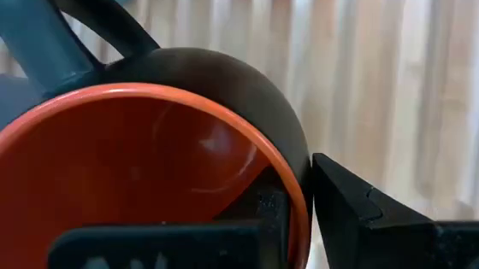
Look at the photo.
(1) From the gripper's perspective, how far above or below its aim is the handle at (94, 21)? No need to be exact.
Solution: Looking through the wrist camera, the vertical separation between the gripper's forward line and the handle at (94, 21) is 0.05 metres up.
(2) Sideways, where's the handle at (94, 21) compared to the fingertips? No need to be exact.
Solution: The left/right displacement of the handle at (94, 21) relative to the tool tip is 0.07 metres to the left.
